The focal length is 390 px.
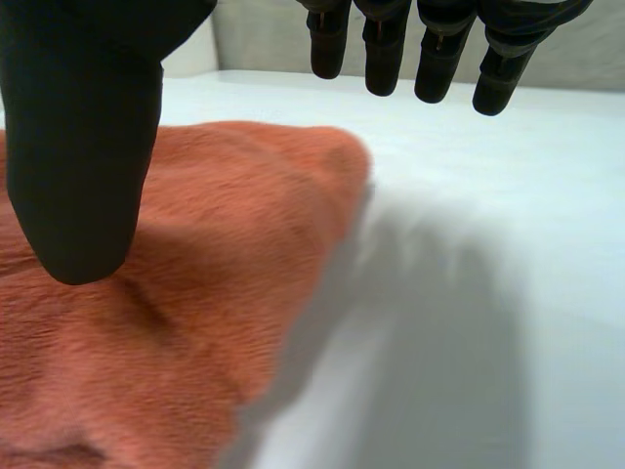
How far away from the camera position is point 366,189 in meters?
0.27

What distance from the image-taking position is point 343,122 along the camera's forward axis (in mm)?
425

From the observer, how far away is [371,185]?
279 millimetres

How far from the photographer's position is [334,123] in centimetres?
42.3
